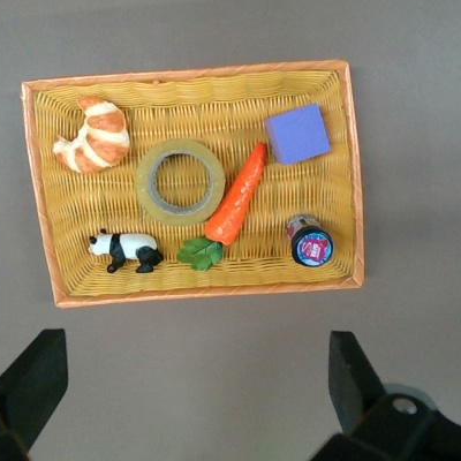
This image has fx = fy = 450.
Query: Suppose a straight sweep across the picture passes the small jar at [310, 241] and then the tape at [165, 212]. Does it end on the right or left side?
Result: left
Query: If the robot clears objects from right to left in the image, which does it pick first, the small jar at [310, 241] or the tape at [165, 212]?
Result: the small jar
